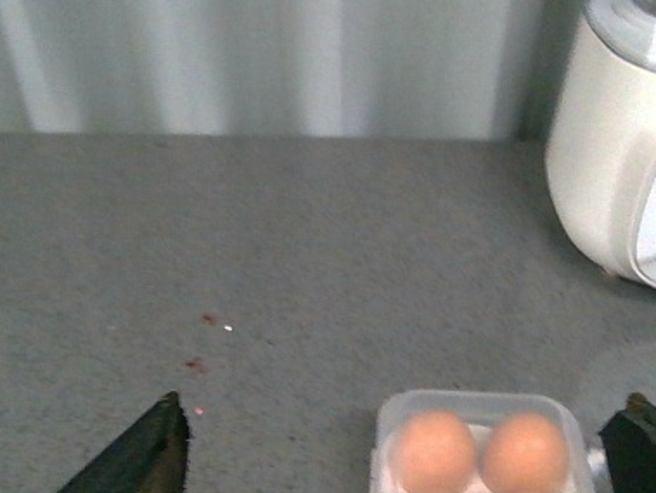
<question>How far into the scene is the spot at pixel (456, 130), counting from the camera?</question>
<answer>about 72.9 cm</answer>
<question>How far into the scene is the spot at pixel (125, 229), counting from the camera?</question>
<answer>about 59.7 cm</answer>
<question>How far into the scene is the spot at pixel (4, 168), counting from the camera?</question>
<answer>about 68.6 cm</answer>
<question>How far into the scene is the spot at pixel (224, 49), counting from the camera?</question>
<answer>about 68.9 cm</answer>
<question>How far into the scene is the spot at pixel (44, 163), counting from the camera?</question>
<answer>about 69.8 cm</answer>
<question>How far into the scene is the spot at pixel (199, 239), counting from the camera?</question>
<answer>about 58.2 cm</answer>
